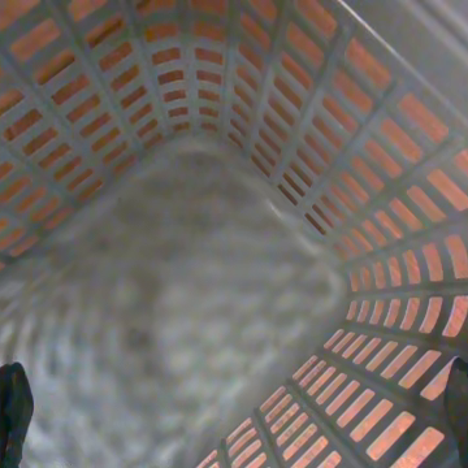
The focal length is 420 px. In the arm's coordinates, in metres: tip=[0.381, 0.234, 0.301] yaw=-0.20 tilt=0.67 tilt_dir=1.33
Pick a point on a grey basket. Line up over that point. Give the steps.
Grey basket: at (450, 219)
Going straight down, the gripper lands at: (230, 341)
Gap right in the picture ≈ 0.113 m
Gap up in the picture ≈ 0.068 m
Picture right, in the arm's axes = (cos(yaw), sin(yaw)) = (cos(-0.20), sin(-0.20)) = (0.980, -0.199)
Picture up, in the arm's axes = (-sin(yaw), cos(yaw)) = (0.199, 0.980)
Move = gap right * picture right + gap up * picture up = 0.113 * (0.980, -0.199) + 0.068 * (0.199, 0.980) = (0.124, 0.044) m
Goal = tip + move = (0.381, 0.234) + (0.124, 0.044) = (0.505, 0.278) m
Length of the move = sqrt(0.124^2 + 0.044^2) = 0.132 m
Already lined up (within 0.02 m)? 0.132 >= 0.02, so no
